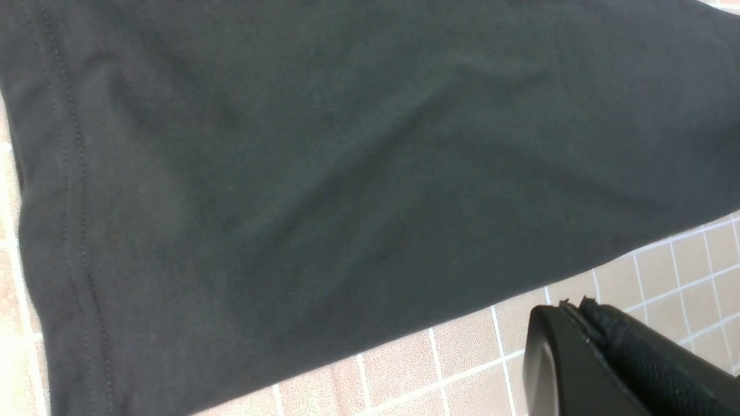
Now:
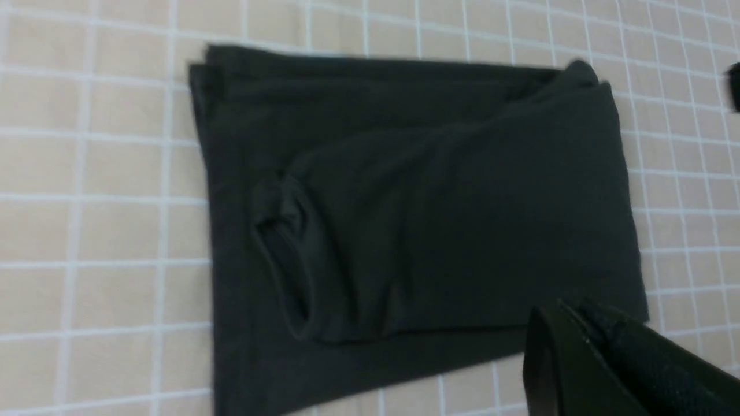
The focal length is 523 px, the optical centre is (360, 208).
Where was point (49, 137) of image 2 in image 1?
out of view
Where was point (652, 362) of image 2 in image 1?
on the gripper
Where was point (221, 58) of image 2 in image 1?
out of view
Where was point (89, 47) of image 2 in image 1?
out of view
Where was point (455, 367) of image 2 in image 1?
[425, 309]
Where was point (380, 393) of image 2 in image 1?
[337, 358]
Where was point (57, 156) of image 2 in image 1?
out of view
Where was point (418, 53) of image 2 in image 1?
out of view
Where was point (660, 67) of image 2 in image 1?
out of view
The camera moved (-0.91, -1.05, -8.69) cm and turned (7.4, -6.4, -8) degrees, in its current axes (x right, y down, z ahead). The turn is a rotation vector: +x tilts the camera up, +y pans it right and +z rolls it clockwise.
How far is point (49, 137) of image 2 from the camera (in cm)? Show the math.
Match in image 1: out of view, so can't triangulate
Depth by eye ≈ 31.9 cm
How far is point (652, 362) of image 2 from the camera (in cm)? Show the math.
Match in image 1: it moves with the camera, so can't triangulate
Depth by eye ≈ 9.1 cm
